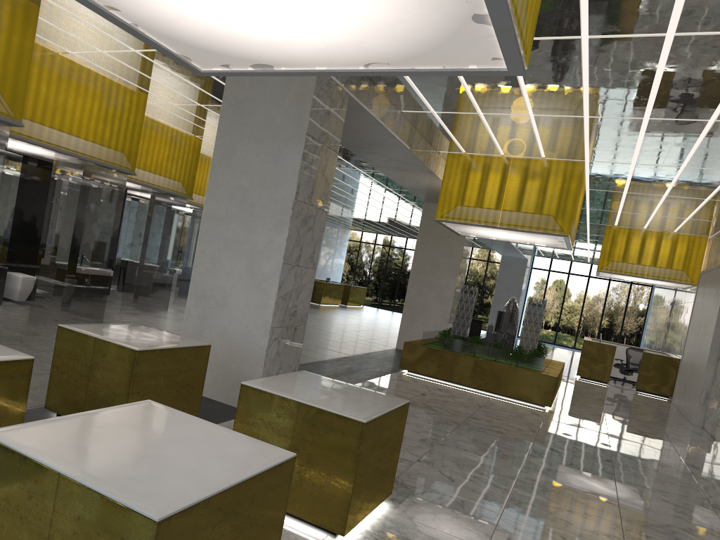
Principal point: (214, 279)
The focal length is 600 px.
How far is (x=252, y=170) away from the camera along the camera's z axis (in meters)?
9.52

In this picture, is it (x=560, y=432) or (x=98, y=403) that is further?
(x=560, y=432)

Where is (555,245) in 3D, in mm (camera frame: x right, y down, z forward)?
(9314, -929, 16355)

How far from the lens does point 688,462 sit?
37.6 feet

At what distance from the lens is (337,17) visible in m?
4.20

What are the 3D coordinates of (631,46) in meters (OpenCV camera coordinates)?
(5.36, -2.98, 7.68)

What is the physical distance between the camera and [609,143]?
12.0 m

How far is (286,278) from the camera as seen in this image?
9.37m

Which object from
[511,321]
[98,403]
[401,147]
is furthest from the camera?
[511,321]

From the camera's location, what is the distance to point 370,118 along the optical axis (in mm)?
11416

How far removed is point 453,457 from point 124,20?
24.6ft

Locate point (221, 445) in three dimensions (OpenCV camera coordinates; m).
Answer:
(0.05, 1.08, 3.91)

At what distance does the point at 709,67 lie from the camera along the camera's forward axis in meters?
7.89

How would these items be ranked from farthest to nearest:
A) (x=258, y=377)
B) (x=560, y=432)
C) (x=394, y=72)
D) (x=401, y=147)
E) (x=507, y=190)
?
(x=507, y=190) → (x=401, y=147) → (x=560, y=432) → (x=258, y=377) → (x=394, y=72)

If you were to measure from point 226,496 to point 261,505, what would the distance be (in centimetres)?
52

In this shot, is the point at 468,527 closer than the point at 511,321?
Yes

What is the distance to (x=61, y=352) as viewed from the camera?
7266 mm

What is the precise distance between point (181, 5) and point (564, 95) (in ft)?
26.6

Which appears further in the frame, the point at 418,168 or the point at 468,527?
the point at 418,168

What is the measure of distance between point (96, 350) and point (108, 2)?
3.80 m

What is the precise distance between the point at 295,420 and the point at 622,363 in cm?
2395

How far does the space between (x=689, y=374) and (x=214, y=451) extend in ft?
68.6

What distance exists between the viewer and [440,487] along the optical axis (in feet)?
24.3
